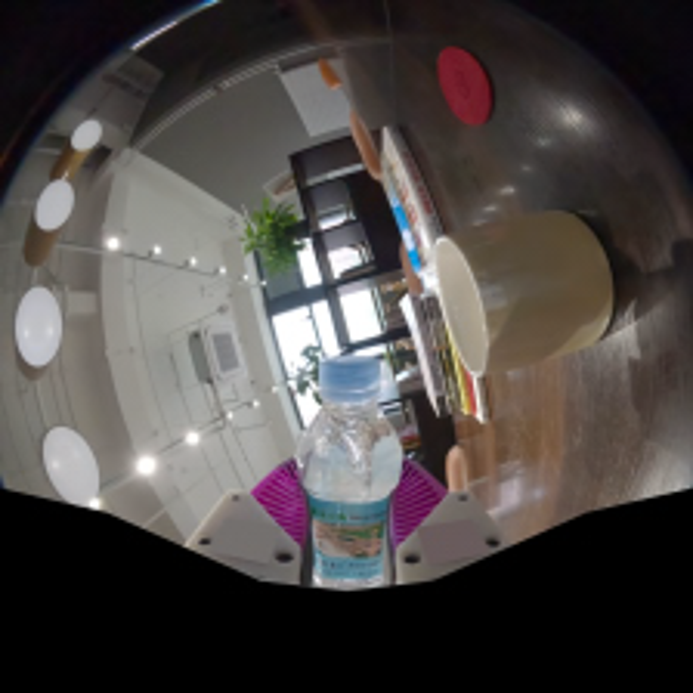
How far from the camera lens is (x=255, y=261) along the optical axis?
6.422 meters

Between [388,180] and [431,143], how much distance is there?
262mm

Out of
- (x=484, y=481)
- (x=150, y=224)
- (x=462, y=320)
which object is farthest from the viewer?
(x=150, y=224)

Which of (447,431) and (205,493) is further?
(205,493)

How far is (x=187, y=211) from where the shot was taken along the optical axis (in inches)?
166.80

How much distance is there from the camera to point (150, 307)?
3416mm

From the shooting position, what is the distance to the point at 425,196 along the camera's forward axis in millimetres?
381

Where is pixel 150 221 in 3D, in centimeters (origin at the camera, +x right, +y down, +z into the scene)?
(-326.0, -205.5, 317.3)

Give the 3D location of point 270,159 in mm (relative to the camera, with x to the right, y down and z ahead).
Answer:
(-1254, -3043, 3509)

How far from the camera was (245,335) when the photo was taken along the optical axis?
6139 mm

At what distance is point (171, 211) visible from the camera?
3.750 metres

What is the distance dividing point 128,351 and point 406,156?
11.241 feet

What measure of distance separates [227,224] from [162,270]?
2.099m

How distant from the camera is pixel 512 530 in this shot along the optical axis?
30.9cm

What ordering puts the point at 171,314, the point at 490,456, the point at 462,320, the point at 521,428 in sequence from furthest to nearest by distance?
the point at 171,314, the point at 490,456, the point at 521,428, the point at 462,320

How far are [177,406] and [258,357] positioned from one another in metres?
2.683

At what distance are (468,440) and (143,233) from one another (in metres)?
4.761

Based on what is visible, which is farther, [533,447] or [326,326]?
[326,326]

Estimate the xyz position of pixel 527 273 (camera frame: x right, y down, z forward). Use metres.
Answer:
(0.087, -0.035, 0.106)

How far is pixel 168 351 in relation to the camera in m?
3.709

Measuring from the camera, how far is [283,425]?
6.183 metres

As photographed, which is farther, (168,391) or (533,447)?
(168,391)

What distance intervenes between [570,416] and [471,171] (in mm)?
251
